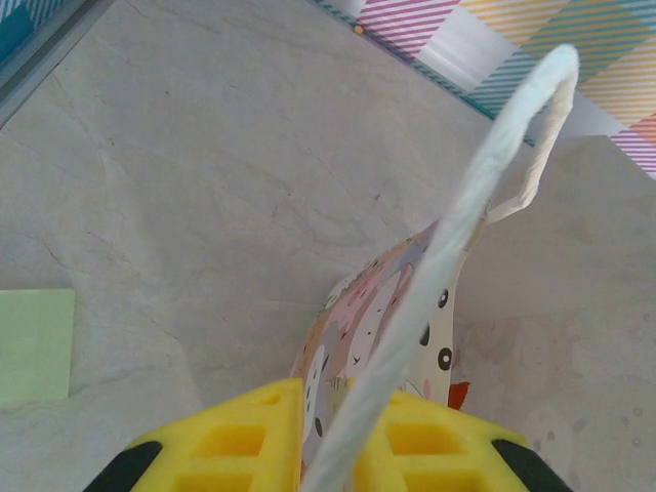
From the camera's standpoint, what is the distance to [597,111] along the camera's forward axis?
0.487 meters

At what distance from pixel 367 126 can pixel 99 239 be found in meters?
0.291

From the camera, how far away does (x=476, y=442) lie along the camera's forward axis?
6.2 centimetres

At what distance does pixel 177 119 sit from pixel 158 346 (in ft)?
0.669

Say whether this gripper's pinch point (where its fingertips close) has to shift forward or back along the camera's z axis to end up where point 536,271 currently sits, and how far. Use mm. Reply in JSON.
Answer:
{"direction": "forward", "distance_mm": 143}

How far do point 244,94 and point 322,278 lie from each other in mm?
199

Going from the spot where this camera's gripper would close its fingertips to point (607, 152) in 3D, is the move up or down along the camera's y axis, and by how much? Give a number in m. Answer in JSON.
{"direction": "up", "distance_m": 0.070}

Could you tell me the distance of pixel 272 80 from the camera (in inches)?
16.49

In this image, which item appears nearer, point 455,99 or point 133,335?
point 133,335

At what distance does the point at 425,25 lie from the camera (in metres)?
0.471

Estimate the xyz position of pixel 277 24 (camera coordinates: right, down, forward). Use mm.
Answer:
(-50, -247, 442)

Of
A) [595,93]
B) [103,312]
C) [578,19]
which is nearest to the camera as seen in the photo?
[103,312]

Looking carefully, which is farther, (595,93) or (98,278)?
(595,93)

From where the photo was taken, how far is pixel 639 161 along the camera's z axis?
525 mm

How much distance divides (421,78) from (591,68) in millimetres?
186

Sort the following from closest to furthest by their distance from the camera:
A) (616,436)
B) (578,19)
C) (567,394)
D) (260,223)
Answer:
(616,436)
(567,394)
(260,223)
(578,19)

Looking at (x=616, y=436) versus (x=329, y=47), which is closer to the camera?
(x=616, y=436)

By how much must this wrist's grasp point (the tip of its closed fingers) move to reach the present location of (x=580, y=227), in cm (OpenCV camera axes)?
(11.9, -4.5, 9.2)

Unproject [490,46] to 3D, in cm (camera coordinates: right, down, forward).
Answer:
(19.6, -23.4, 46.6)

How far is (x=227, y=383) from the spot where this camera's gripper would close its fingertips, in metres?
0.255

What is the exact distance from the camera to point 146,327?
314 mm

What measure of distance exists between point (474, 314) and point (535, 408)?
0.286ft

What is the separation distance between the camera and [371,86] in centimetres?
46.6

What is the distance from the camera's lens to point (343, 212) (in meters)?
0.406

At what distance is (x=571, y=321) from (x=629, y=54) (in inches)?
13.51

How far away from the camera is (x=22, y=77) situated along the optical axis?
0.347 m

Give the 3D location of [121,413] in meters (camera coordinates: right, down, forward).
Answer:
(-0.147, 0.122, 0.293)
